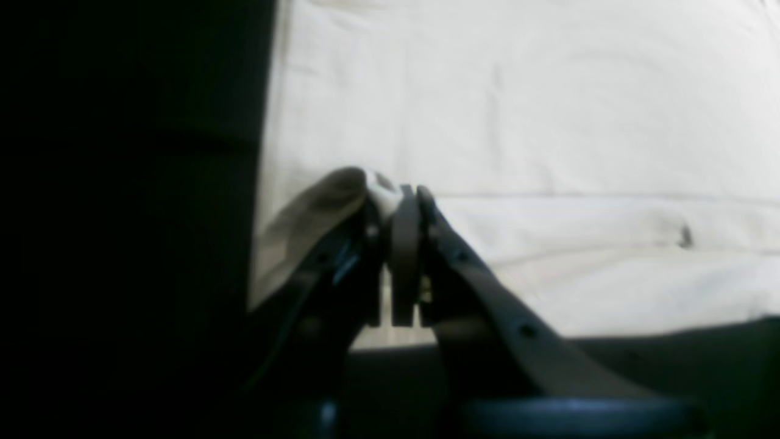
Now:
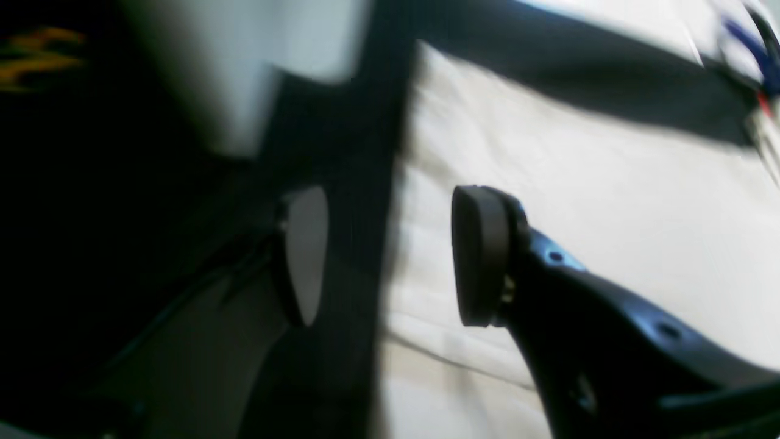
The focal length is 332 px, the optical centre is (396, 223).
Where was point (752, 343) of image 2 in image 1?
[736, 128]
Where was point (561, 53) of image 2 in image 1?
out of view
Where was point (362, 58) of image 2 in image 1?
out of view
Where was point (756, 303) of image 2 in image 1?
[745, 88]
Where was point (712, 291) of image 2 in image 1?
[703, 69]
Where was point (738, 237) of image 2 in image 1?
[736, 16]
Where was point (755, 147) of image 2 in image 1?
out of view
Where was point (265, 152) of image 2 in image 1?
out of view
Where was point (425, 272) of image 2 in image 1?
[350, 0]
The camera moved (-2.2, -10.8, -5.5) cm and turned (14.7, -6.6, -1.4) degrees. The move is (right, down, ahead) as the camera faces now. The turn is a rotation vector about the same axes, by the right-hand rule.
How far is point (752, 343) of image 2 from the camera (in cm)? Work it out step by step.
Same point in image 1: (736, 128)
Lens distortion: too large to triangulate
Depth by eye ≈ 27.7 cm
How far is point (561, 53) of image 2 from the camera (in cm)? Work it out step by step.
Same point in image 1: out of view, so can't triangulate
Depth by eye ≈ 37.4 cm
